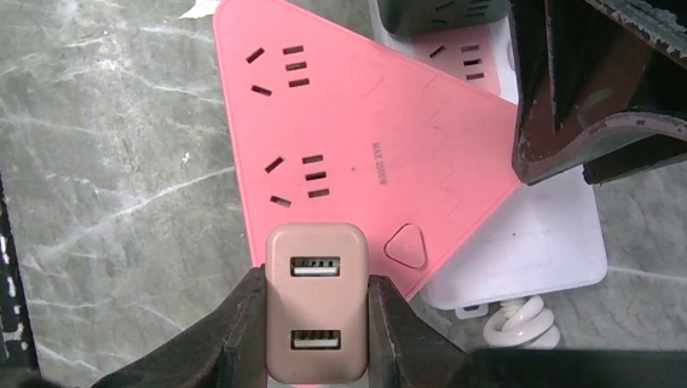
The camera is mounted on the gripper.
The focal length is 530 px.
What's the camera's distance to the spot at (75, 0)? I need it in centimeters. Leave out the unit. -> 26.3
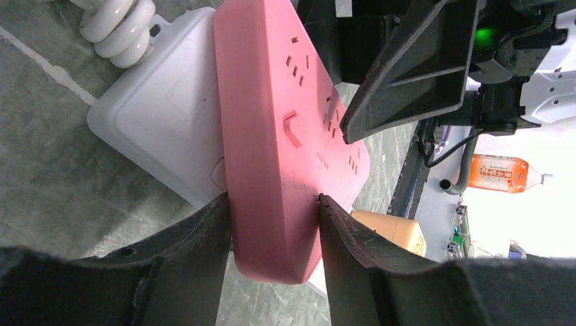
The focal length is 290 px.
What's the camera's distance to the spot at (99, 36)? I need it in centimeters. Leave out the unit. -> 11.1
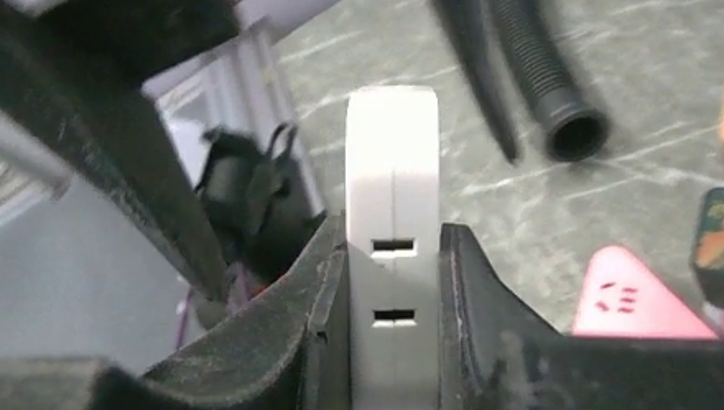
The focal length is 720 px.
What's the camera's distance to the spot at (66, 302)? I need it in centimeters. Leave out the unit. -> 77.1
